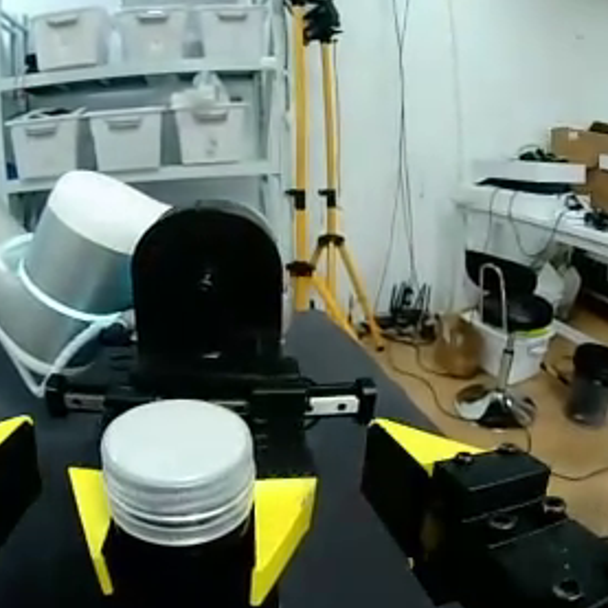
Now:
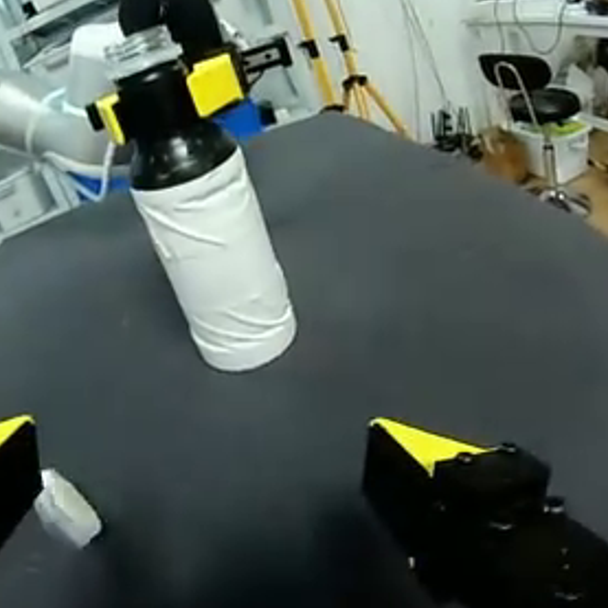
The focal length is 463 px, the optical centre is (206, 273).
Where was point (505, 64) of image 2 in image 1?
[493, 266]
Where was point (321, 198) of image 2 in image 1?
hidden
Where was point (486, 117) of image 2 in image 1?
[449, 301]
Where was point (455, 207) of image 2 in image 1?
hidden
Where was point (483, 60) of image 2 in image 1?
[471, 256]
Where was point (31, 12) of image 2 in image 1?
[32, 67]
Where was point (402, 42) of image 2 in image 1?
[387, 209]
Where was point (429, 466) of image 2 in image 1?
on the gripper
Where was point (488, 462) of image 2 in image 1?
on the gripper
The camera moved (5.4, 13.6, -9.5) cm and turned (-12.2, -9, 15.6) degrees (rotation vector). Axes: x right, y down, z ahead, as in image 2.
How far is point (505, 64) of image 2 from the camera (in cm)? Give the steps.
Same point in image 1: (493, 266)
Lens distortion: too large to triangulate
Depth ≈ 114.2 cm
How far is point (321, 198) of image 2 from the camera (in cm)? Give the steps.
Same point in image 1: hidden, so can't triangulate
Depth ≈ 46.1 cm
